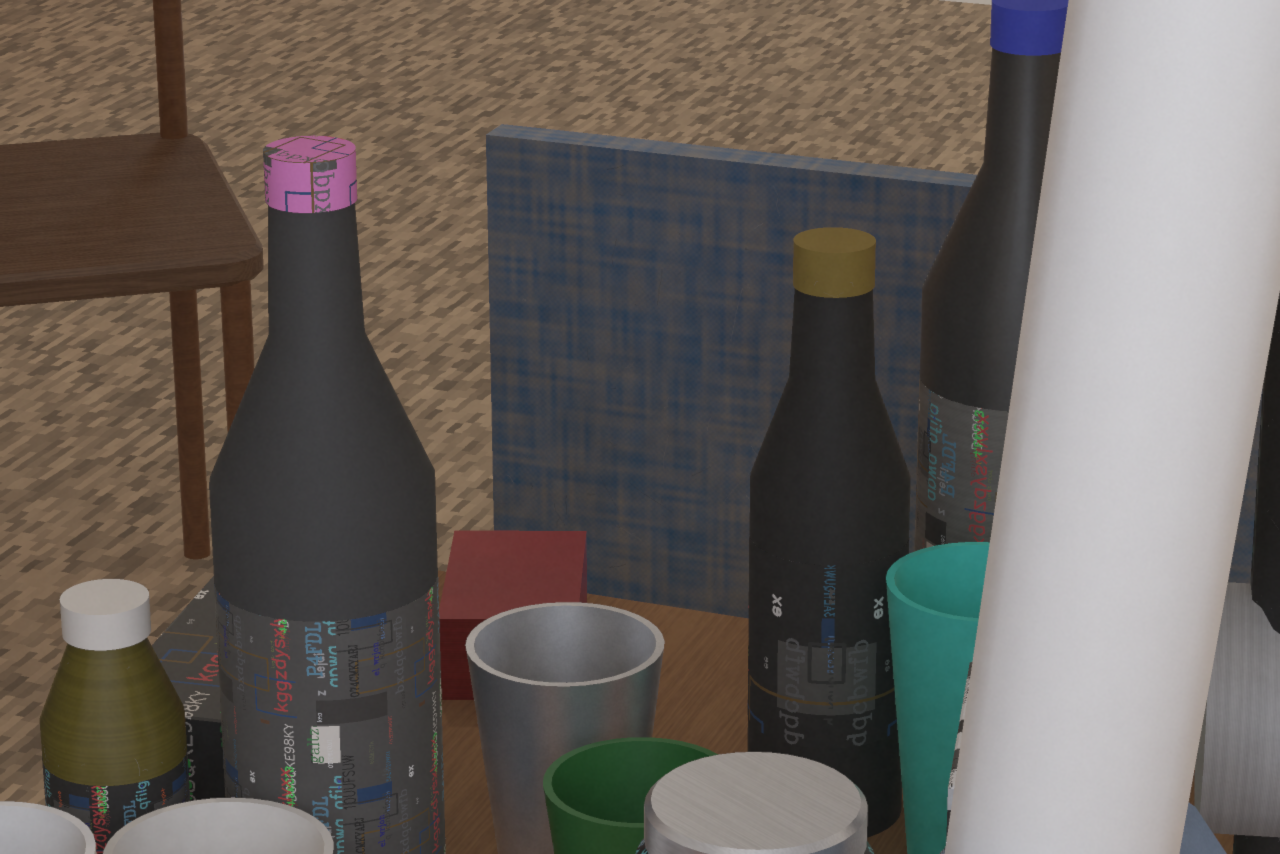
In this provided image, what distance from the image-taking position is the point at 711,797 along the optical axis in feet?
3.287

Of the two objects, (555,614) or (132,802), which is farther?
(555,614)

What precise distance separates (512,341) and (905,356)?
0.206m

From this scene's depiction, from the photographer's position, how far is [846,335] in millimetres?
1238

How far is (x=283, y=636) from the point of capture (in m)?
1.130

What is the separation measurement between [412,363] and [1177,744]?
3288mm

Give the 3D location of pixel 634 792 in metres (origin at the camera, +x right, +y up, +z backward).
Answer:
(-0.002, -0.130, -1.211)

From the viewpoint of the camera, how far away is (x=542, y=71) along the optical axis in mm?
5383

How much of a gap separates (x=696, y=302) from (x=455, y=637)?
320mm

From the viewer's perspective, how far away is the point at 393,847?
1165mm

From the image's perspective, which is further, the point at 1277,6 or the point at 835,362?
the point at 835,362

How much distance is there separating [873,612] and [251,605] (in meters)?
0.254

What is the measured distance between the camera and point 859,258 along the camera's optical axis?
1.230 m

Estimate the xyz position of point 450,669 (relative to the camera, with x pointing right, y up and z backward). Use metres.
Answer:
(-0.078, -0.100, -1.408)

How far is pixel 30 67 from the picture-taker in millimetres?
5415

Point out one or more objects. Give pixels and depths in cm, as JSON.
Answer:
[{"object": "bottle", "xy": [327, 544], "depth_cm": 111.6}]

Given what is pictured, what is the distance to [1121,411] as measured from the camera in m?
0.843

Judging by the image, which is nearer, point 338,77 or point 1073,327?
point 1073,327
